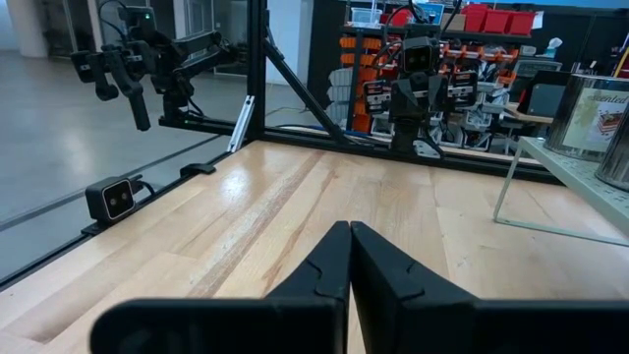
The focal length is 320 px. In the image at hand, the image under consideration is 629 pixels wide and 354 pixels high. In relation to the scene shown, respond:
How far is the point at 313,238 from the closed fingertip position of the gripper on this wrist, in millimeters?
316

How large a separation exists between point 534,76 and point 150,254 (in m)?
2.311

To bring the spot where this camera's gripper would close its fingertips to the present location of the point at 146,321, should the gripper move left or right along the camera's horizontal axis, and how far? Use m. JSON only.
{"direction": "left", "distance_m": 0.029}

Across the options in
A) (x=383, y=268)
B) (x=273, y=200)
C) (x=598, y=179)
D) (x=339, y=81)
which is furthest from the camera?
(x=339, y=81)

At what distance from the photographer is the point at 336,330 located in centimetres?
3.5

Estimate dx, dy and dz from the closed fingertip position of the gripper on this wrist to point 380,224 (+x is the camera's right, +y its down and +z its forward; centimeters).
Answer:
(8.3, 4.9, 35.4)

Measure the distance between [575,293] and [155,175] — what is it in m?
0.661

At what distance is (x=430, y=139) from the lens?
74.1cm

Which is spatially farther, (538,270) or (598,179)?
(538,270)

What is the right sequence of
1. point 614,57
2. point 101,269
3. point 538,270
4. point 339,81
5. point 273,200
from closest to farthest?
1. point 101,269
2. point 538,270
3. point 273,200
4. point 339,81
5. point 614,57

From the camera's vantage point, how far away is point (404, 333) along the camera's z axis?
56 millimetres

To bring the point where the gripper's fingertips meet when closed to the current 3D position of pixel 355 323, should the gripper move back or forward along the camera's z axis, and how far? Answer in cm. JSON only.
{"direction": "forward", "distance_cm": 18.8}

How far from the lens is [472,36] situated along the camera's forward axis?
2.017m

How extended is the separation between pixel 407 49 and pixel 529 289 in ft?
1.294

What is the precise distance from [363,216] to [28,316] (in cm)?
38.8

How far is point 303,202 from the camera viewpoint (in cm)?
51.1

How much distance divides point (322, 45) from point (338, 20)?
13.32 inches

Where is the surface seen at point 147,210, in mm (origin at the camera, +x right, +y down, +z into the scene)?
(-242, 47, 452)

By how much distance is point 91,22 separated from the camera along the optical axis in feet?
13.981

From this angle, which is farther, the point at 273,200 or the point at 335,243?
the point at 273,200

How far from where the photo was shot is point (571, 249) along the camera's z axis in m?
0.438

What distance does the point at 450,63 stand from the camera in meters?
2.085

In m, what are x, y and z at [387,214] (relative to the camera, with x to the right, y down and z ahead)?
(0.111, 0.057, 0.493)

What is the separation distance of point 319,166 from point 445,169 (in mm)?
284

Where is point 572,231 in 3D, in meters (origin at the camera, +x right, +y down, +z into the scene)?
(0.396, 0.082, 0.484)

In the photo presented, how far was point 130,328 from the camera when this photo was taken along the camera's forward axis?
35 millimetres
